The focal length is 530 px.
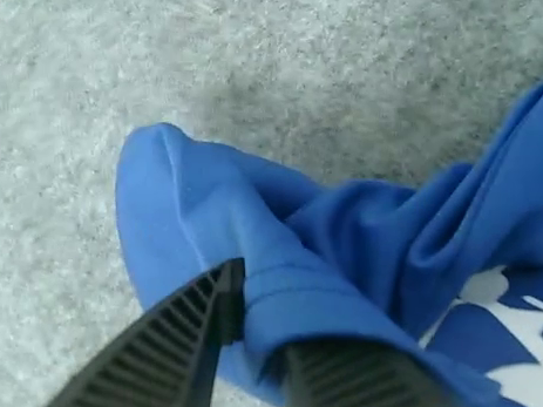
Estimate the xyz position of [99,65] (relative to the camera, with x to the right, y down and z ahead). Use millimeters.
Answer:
(-84, -67, 257)

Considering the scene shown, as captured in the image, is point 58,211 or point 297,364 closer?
point 297,364

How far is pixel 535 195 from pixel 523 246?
1.6 cm

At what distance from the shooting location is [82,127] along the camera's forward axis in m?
0.255

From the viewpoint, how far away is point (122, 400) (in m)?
0.086

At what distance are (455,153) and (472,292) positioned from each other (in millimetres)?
51

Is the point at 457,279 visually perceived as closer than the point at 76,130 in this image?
Yes

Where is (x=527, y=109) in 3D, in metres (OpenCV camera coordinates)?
(0.078, -0.029, 0.160)

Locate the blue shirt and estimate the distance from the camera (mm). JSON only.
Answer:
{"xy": [377, 242], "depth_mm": 158}

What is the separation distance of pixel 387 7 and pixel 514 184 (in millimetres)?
93

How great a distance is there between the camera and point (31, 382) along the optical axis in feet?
0.799

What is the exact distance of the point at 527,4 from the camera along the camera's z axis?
184 mm

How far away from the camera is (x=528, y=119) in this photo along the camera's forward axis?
151 mm

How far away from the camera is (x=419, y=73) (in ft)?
0.643

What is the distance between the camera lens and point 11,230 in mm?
261

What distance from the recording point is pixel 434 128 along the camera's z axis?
0.191m

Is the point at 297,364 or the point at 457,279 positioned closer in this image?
the point at 297,364

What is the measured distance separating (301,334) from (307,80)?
0.441 feet
